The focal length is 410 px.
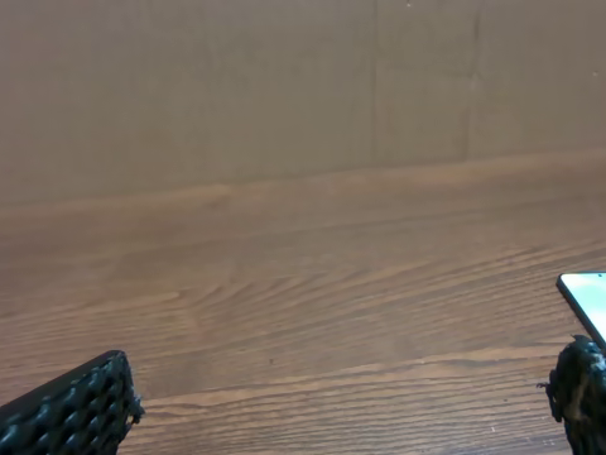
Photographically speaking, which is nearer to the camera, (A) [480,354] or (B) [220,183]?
(A) [480,354]

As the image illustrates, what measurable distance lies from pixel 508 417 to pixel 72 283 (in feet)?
1.35

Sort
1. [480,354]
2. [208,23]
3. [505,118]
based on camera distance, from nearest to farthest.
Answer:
[480,354]
[208,23]
[505,118]

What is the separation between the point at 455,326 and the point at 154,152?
0.47 m

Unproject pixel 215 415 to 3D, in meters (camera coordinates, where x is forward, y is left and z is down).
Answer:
(0.280, 0.059, 0.126)

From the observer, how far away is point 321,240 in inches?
17.95

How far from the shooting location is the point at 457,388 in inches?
10.83

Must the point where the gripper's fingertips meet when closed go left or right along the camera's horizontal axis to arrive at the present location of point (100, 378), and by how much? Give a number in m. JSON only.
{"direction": "left", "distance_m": 0.048}

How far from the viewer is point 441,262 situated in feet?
1.32

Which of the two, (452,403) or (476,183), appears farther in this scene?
(476,183)

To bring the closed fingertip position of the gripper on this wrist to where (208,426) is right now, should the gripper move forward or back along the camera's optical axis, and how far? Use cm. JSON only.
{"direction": "forward", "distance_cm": 17.8}

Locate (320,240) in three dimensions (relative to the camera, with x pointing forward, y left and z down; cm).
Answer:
(45.6, -2.0, 1.5)

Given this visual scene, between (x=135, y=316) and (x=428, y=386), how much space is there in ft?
0.84

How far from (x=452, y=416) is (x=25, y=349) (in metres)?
0.34

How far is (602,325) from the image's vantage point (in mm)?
299

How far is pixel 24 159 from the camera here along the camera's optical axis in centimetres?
59.3

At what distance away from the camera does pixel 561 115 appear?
1.997ft

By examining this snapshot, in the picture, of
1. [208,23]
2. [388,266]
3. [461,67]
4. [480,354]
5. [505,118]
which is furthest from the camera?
[505,118]

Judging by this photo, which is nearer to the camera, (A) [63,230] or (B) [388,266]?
(B) [388,266]

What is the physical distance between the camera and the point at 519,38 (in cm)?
55.6

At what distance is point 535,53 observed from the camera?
22.28 inches

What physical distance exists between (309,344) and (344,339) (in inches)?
1.08

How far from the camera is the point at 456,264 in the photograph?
1.297 feet

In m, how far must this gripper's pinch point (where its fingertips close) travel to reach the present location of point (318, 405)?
0.20

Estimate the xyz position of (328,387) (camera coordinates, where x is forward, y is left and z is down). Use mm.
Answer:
(288, -19, 113)

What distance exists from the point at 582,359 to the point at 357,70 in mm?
545

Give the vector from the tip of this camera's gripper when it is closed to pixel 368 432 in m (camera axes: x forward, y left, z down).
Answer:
(0.161, -0.035, 0.096)
